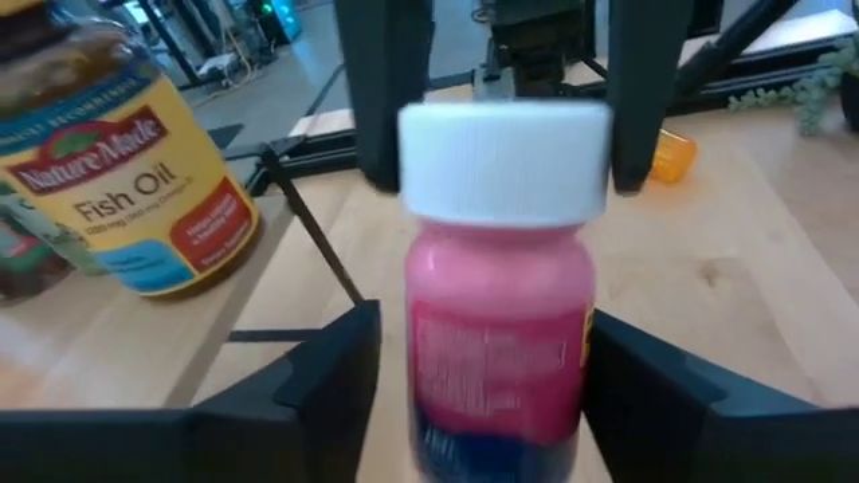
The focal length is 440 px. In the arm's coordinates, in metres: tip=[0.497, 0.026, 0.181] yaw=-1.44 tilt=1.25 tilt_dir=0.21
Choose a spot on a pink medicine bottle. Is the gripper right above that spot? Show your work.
Pink medicine bottle: pixel (505, 160)
Going straight down, the gripper lands at: (473, 321)
Offset right in the picture ≈ 0.015 m
Offset up in the picture ≈ -0.012 m (as if seen from straight overhead; perspective puts the point's pixel above the landing spot)
Picture right, in the arm's axes = (cos(yaw), sin(yaw)) = (cos(-1.44), sin(-1.44)) = (0.130, -0.991)
Picture up, in the arm's axes = (-sin(yaw), cos(yaw)) = (0.991, 0.130)
Move = offset right · picture right + offset up · picture up = 0.015 · (0.130, -0.991) + (-0.012) · (0.991, 0.130) = (-0.010, -0.016) m
New position = tip + move = (0.497, 0.026) + (-0.010, -0.016) = (0.487, 0.010) m
Length of the move = √((-0.010)² + (-0.016)²) = 0.019 m
Lined up (within 0.02 m)? 0.019 < 0.02, so yes
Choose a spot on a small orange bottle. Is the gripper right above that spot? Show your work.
Small orange bottle: pixel (675, 154)
Going straight down, the gripper lands at: (473, 321)
Offset right in the picture ≈ 0.171 m
Offset up in the picture ≈ 0.268 m
Picture right, in the arm's axes = (cos(yaw), sin(yaw)) = (cos(-1.44), sin(-1.44)) = (0.130, -0.991)
Picture up, in the arm's axes = (-sin(yaw), cos(yaw)) = (0.991, 0.130)
Move = offset right · picture right + offset up · picture up = 0.171 · (0.130, -0.991) + 0.268 · (0.991, 0.130) = (0.288, -0.135) m
New position = tip + move = (0.497, 0.026) + (0.288, -0.135) = (0.785, -0.109) m
Length of the move = √(0.288² + (-0.135)²) = 0.318 m
Lined up (within 0.02 m)? 0.318 ≥ 0.02, so no
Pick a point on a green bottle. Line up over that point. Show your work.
Green bottle: pixel (40, 228)
Going straight down, the gripper lands at: (473, 321)
Offset right in the picture ≈ -0.215 m
Offset up in the picture ≈ 0.103 m
Picture right, in the arm's axes = (cos(yaw), sin(yaw)) = (cos(-1.44), sin(-1.44)) = (0.130, -0.991)
Picture up, in the arm's axes = (-sin(yaw), cos(yaw)) = (0.991, 0.130)
Move = offset right · picture right + offset up · picture up = -0.215 · (0.130, -0.991) + 0.103 · (0.991, 0.130) = (0.074, 0.226) m
New position = tip + move = (0.497, 0.026) + (0.074, 0.226) = (0.571, 0.252) m
Length of the move = √(0.074² + 0.226²) = 0.238 m
Lined up already (within 0.02 m)? 0.238 ≥ 0.02, so no
